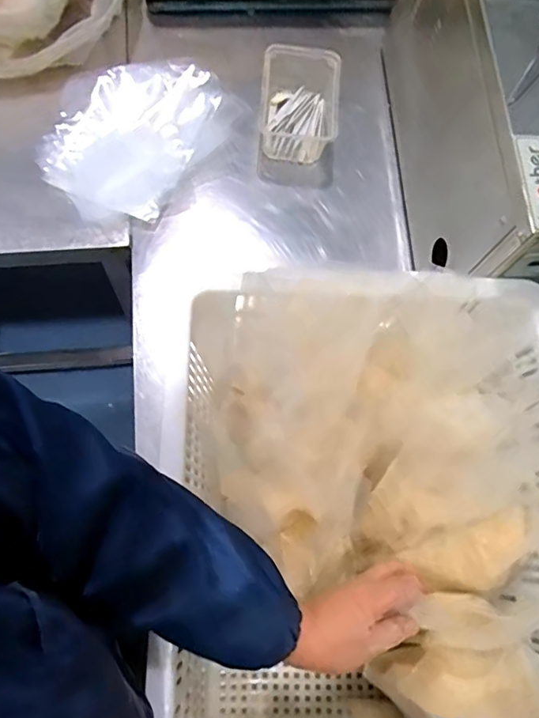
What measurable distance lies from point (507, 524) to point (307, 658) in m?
0.257

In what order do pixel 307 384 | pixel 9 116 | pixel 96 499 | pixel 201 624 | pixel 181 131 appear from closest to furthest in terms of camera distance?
pixel 96 499, pixel 201 624, pixel 307 384, pixel 181 131, pixel 9 116

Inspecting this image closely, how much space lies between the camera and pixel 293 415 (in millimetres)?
502

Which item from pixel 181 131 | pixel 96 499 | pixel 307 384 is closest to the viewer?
pixel 96 499

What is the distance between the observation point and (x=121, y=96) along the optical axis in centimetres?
76.4

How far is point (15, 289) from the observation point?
0.761m

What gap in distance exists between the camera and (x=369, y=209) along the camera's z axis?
0.778 m

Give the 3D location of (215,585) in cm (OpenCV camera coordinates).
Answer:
(-3.8, 15.9, 34.6)

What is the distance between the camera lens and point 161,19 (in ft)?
2.719

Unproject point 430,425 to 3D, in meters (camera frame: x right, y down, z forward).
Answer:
(0.157, 0.065, 0.504)

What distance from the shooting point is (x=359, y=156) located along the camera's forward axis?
0.812 meters

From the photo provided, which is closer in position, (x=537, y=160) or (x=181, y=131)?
(x=537, y=160)

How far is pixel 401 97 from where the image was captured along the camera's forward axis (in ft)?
2.677

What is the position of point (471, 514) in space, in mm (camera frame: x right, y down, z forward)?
(199, 155, 511)

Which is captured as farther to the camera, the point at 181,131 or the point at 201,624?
the point at 181,131

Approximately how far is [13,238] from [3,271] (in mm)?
60

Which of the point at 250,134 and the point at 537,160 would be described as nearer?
the point at 537,160

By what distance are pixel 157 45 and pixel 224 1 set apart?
0.470ft

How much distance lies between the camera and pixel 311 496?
1.662 feet

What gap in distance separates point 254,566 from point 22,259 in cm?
57.8

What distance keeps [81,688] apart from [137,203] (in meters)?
0.634

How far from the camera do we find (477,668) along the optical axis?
16.21 inches

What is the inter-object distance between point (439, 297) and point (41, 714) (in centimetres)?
47.0
